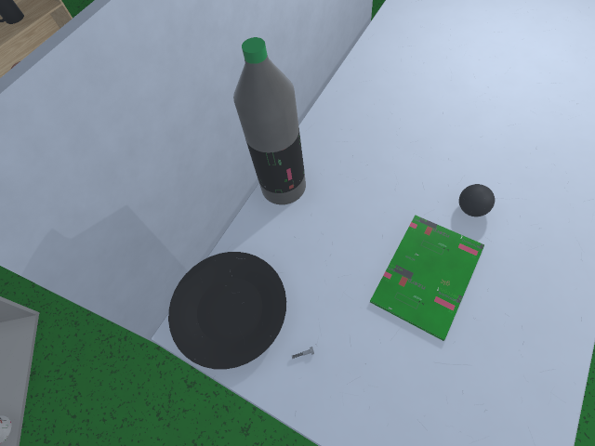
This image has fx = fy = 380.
If you measured straight from the plate seen at (x=227, y=310) to point (x=321, y=264) with a ruler, what would you get in cm? Digits only.
Answer: 17.6
Distance from camera: which is greater, the bottle seen at (x=270, y=124) or the book seen at (x=428, y=276)?
Answer: book
Given point (x=257, y=89) and point (x=441, y=317), return the one farther from the camera.
Answer: point (x=441, y=317)
